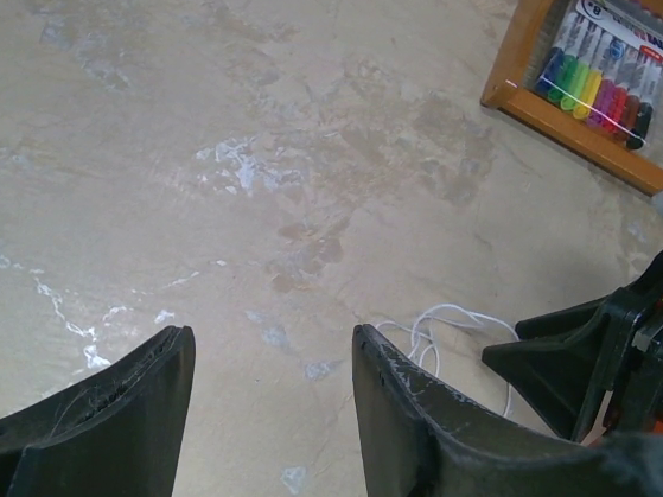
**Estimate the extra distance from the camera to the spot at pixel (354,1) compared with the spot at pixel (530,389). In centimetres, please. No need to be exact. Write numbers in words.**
Nine centimetres.

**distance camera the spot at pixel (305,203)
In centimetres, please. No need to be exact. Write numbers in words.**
Thirty-seven centimetres.

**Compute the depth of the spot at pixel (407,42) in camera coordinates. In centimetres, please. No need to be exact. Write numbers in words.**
Forty-two centimetres.

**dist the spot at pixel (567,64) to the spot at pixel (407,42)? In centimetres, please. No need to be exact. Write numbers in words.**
Thirteen centimetres.

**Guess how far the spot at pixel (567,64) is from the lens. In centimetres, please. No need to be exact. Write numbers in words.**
Forty-one centimetres.

